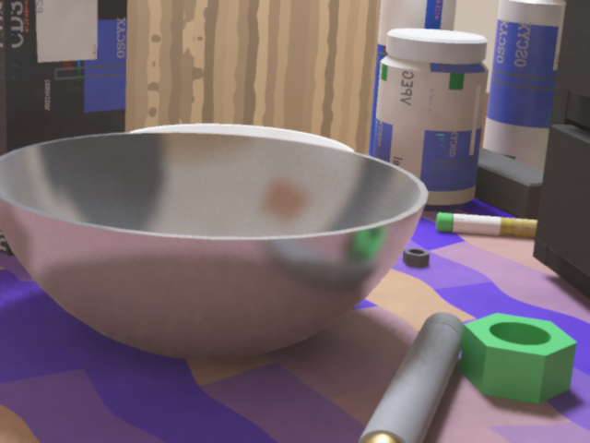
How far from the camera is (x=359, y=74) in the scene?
1160mm

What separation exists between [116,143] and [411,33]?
233 millimetres

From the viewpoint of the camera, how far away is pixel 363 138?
46.72 inches

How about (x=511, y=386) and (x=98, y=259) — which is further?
(x=511, y=386)

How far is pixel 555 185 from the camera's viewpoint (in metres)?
0.531

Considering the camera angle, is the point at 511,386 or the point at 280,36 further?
the point at 280,36

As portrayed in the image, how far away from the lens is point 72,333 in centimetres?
43.6

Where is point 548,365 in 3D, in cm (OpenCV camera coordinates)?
(9.7, 5.5, 39.5)

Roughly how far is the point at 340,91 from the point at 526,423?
31.64 inches

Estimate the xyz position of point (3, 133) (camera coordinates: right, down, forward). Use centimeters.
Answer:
(-14.5, -4.4, 51.1)

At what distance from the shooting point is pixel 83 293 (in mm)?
379

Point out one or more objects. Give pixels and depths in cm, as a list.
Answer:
- nut [517, 362]: 39.5 cm

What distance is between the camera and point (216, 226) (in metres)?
0.516

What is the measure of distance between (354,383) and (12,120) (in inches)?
8.84

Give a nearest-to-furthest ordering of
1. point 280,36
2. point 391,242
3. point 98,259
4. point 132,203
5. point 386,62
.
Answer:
point 98,259
point 391,242
point 132,203
point 386,62
point 280,36

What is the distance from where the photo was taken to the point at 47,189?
474 mm

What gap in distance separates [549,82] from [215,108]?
1.407 feet

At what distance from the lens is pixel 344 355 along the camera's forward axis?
431 mm
